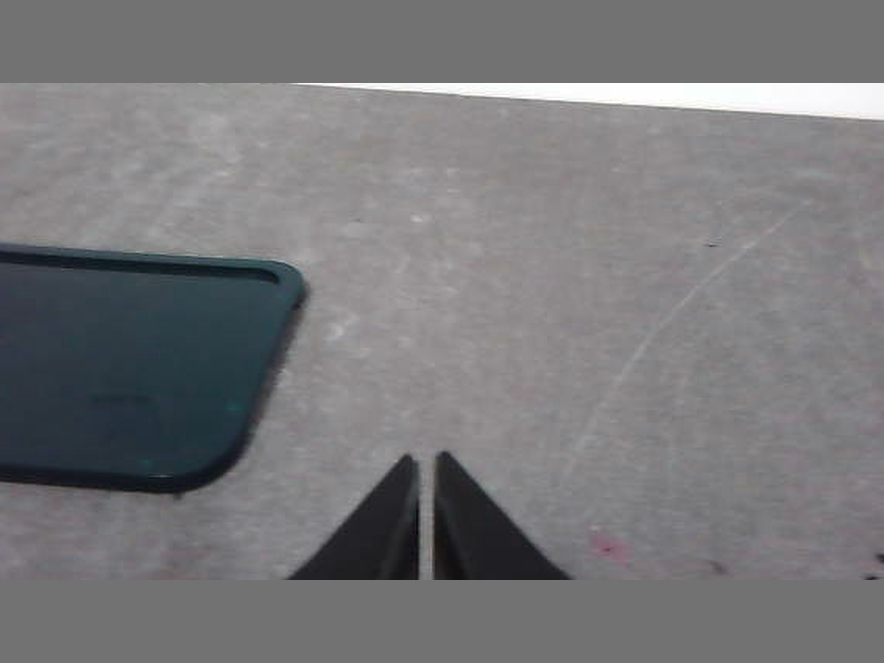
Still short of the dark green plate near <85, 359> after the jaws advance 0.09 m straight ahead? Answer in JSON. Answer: {"value": true}
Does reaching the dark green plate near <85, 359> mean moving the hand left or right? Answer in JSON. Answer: {"value": "left"}
